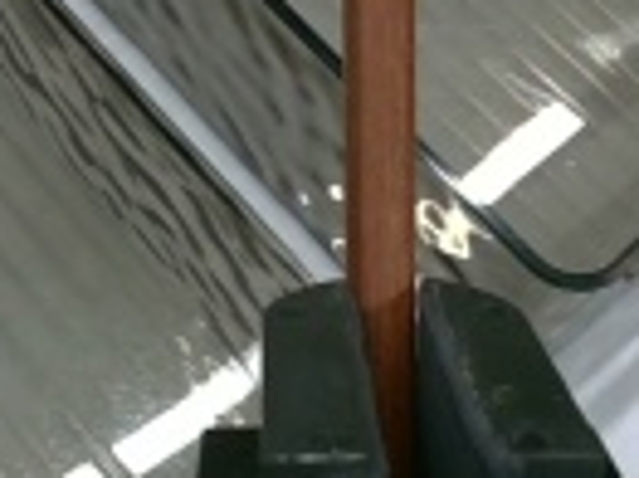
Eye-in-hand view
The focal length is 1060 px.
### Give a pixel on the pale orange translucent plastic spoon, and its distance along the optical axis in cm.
I don't see any pale orange translucent plastic spoon in this image.

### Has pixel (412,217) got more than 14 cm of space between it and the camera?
No

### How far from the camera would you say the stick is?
9.4 cm

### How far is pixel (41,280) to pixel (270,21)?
9.1 cm

